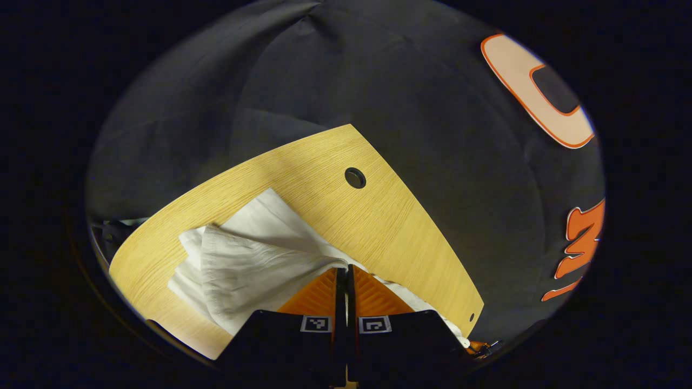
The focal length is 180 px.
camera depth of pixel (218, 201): 22 centimeters
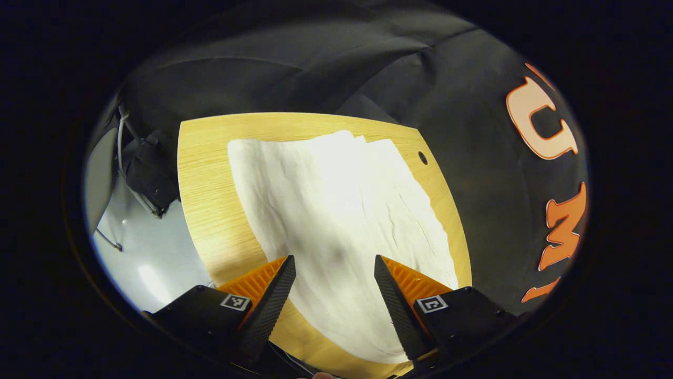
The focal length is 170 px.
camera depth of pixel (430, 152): 57 centimeters
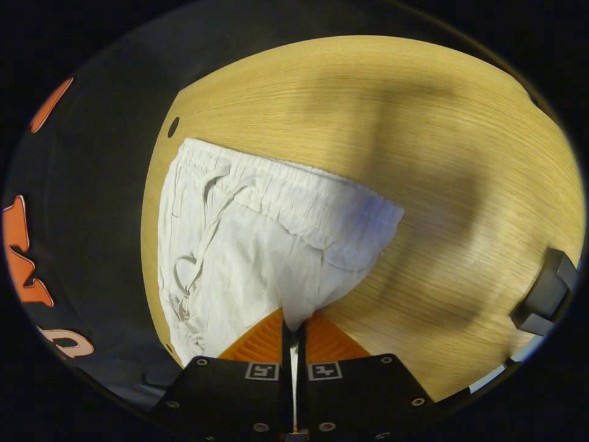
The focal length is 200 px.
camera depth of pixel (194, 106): 28 centimeters
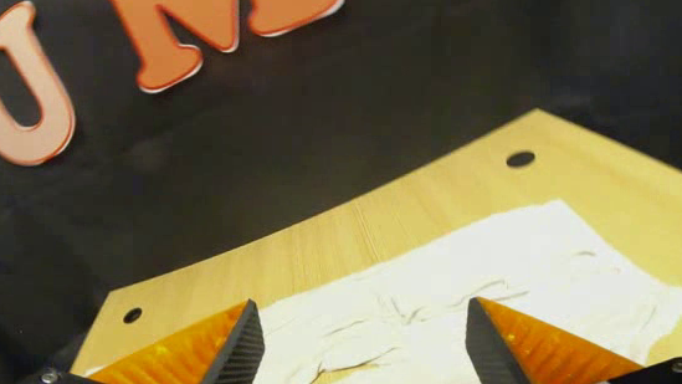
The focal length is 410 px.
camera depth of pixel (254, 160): 71 centimeters
